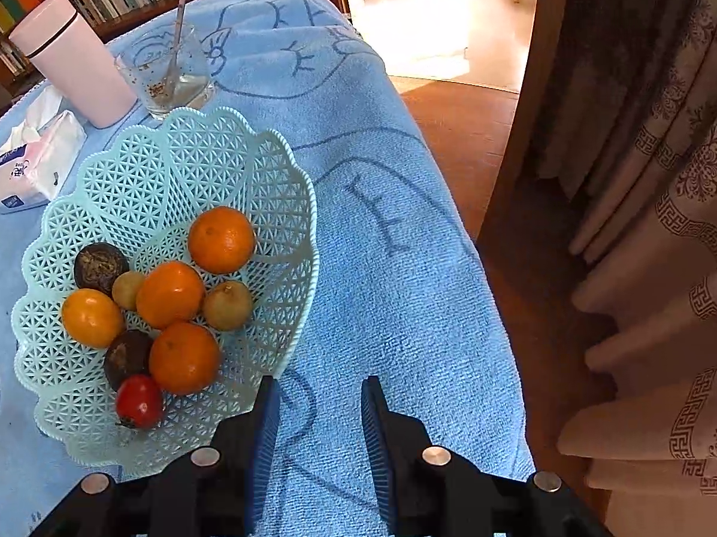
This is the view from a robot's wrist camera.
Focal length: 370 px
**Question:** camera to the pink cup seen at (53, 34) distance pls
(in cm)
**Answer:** Approximately 19.2 centimeters.

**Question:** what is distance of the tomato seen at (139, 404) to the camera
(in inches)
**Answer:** Approximately 6.6 inches.

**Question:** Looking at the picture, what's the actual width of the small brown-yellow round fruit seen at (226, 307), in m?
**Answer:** That'd be about 0.028 meters.

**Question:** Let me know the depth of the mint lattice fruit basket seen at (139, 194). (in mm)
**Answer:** Maybe 238 millimeters.

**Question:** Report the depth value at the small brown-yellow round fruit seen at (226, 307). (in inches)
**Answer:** 7.4 inches.

